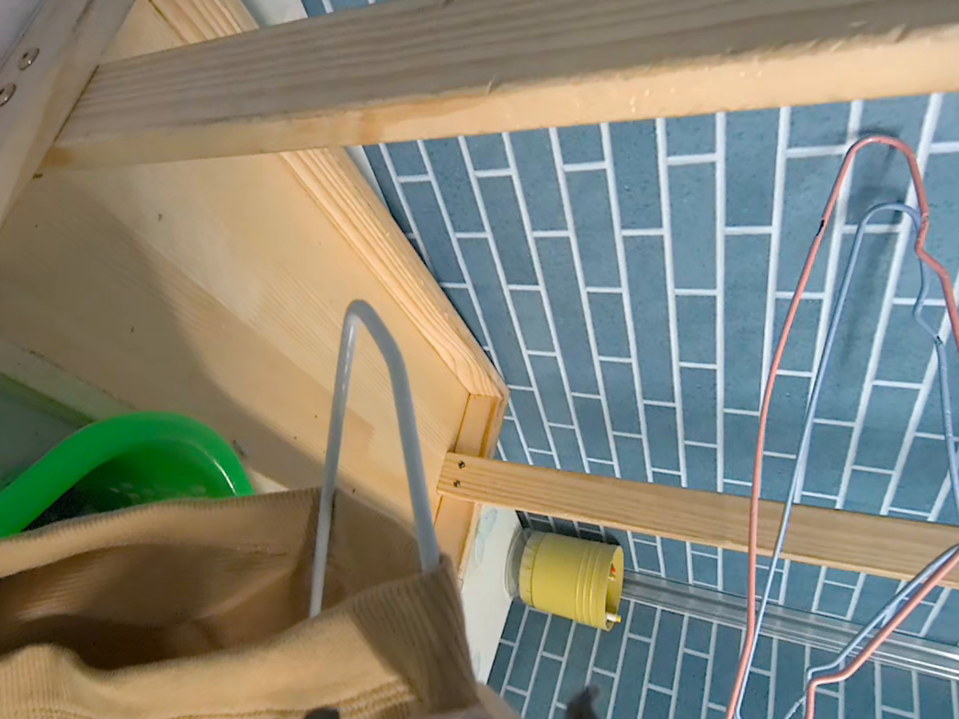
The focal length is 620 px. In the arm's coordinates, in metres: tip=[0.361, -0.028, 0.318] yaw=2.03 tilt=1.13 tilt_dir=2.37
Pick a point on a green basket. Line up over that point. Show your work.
Green basket: pixel (141, 456)
Spot straight below the gripper: (449, 715)
Error right in the picture ~ 0.116 m (measured in the arm's xy plane; from this camera angle, the point appears left of the landing spot)
Error up in the picture ~ -0.023 m (measured in the arm's xy plane; from this camera angle, the point appears above the landing spot)
Picture right, in the arm's axes = (cos(yaw), sin(yaw)) = (cos(2.03), sin(2.03)) = (-0.443, 0.896)
Picture up, in the arm's axes = (-sin(yaw), cos(yaw)) = (-0.896, -0.443)
Move = error right * picture right + error up * picture up = 0.116 * (-0.443, 0.896) + (-0.023) * (-0.896, -0.443) = (-0.031, 0.114) m
New position = tip + move = (0.361, -0.028) + (-0.031, 0.114) = (0.330, 0.086) m
Length of the move = sqrt((-0.031)**2 + 0.114**2) = 0.118 m
Already lined up (within 0.02 m)? 0.118 >= 0.02, so no
